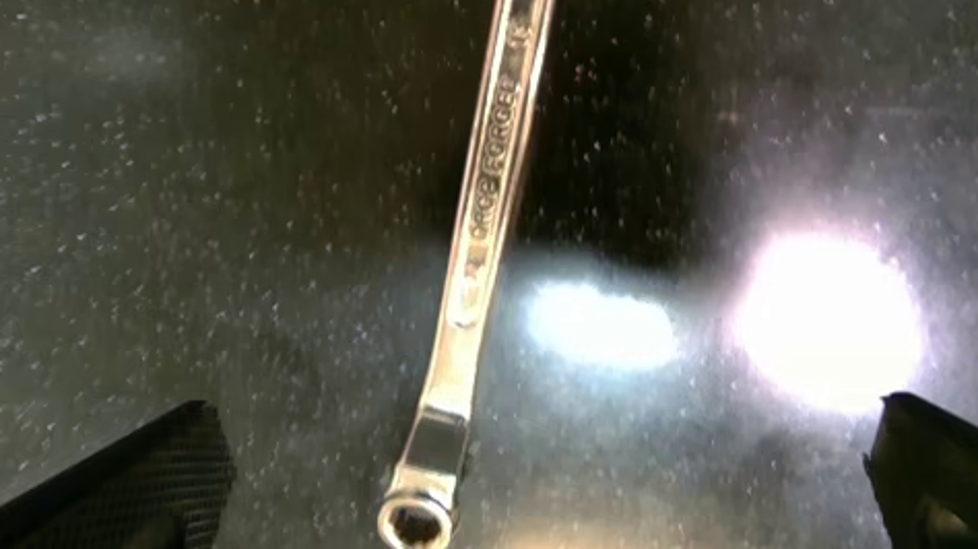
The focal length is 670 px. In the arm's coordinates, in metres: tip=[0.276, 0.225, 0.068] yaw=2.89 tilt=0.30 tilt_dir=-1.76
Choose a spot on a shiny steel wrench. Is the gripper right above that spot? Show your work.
Shiny steel wrench: at (415, 517)
Where the gripper would land: (555, 302)
Gap right in the image: about -0.035 m
Gap up in the image: about -0.057 m
Image right, in the arm's axes = (cos(yaw), sin(yaw)) = (cos(2.89), sin(2.89)) = (-0.969, 0.249)
Image up, in the arm's axes = (-sin(yaw), cos(yaw)) = (-0.249, -0.969)
Move = gap right * image right + gap up * image up = -0.035 * (-0.969, 0.249) + (-0.057) * (-0.249, -0.969) = (0.048, 0.047) m
New position = tip + move = (0.276, 0.225) + (0.048, 0.047) = (0.324, 0.272) m
Distance to move = sqrt(0.048^2 + 0.047^2) = 0.067 m
Lined up (within 0.02 m)? 0.067 >= 0.02, so no
